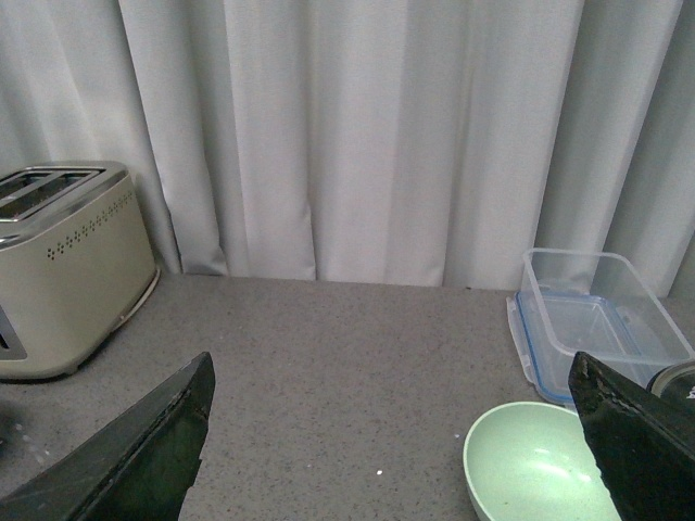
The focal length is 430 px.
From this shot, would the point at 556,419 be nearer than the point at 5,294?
Yes

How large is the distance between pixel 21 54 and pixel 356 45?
0.420 meters

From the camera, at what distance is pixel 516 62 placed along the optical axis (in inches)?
19.28

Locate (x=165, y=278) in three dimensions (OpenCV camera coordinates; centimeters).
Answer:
(-28.5, 2.0, 67.4)

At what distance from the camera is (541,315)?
46.2 cm

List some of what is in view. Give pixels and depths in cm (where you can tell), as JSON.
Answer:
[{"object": "clear plastic container", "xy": [592, 320]}, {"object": "green bowl", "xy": [536, 466], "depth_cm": 37.9}]

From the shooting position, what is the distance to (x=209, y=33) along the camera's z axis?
521 mm

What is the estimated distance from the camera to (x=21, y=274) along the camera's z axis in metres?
0.423

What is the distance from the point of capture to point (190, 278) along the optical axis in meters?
0.673

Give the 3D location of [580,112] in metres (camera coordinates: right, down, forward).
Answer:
(0.288, -0.190, 0.532)

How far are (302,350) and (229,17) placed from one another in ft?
1.283

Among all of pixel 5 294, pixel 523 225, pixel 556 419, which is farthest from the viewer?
pixel 523 225

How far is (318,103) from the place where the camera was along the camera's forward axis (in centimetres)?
54.2

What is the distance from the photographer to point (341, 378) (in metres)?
0.486

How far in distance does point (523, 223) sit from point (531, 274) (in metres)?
0.086

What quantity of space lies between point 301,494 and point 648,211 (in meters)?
0.564

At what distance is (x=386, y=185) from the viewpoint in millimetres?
578

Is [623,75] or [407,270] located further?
[407,270]
